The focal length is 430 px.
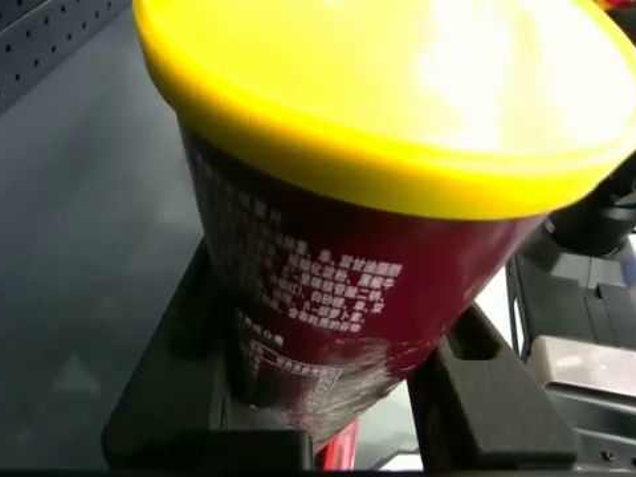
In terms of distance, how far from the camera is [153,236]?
10.61 inches

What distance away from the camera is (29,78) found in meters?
0.346

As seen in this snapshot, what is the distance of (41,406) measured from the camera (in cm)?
19.7

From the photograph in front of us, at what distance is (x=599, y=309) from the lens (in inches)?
18.97

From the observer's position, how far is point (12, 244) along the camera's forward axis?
0.813 feet

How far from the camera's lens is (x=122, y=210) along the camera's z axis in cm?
28.0

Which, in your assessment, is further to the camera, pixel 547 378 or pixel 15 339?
pixel 547 378

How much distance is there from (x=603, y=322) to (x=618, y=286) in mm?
52

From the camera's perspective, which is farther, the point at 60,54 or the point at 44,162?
the point at 60,54

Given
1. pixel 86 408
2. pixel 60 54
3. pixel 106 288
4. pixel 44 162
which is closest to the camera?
pixel 86 408

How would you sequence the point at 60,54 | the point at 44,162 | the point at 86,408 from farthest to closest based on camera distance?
the point at 60,54 > the point at 44,162 > the point at 86,408

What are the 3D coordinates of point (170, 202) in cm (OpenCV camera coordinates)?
(-10.2, -2.5, 29.0)

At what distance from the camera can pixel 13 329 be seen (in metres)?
0.217

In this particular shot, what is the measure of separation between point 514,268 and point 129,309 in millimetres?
441

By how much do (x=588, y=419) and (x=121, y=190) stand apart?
1.473 feet

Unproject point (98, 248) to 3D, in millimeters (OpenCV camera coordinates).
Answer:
(-136, 6, 257)

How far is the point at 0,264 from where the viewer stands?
23.8 centimetres

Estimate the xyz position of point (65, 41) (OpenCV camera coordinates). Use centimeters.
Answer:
(-23.3, -18.2, 38.1)

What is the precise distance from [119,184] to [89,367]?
134 millimetres

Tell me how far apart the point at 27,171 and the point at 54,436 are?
0.190 m

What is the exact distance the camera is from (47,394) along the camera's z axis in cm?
20.1

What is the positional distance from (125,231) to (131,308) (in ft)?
0.190

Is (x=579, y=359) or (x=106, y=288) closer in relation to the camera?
(x=106, y=288)
